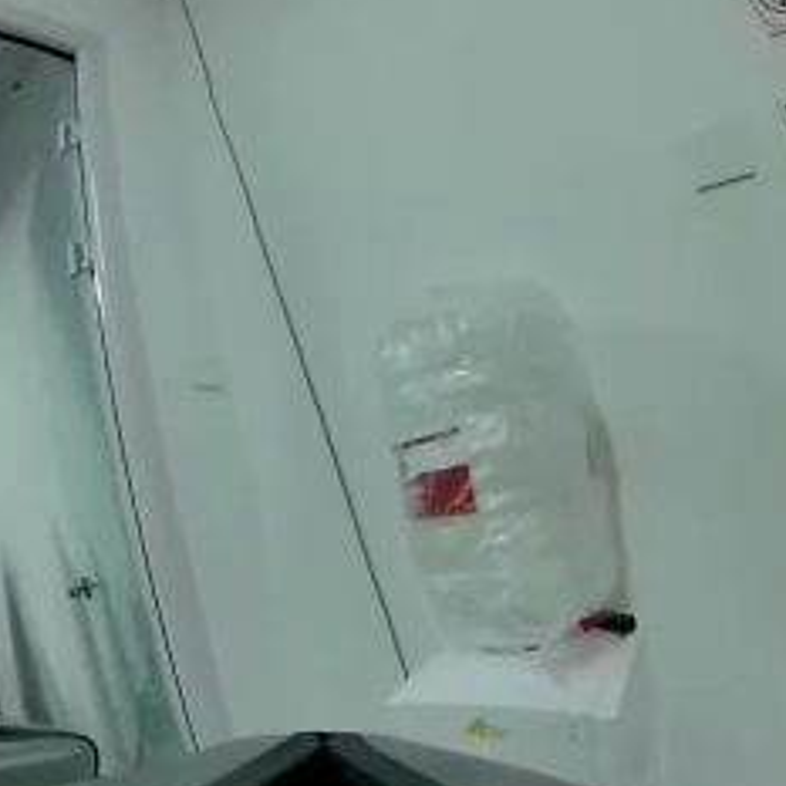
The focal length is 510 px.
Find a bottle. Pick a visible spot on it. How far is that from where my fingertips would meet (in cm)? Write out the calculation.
Where the fingertips would meet: pixel (307, 705), depth ≈ 10.7 cm
Bottle: pixel (500, 477), depth ≈ 55.4 cm
Forward = object depth - fingertip depth = 55.4 - 10.7 = 44.7 cm
Right of the fingertips ≈ 18.8 cm
Down from the fingertips ≈ -4.1 cm
Distance = √(forward² + right² + down²) = √(44.7² + 18.8² + (-4.1)²) = 48.7 cm
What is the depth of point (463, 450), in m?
0.571
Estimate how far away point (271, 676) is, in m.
1.051
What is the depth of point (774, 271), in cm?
52.6
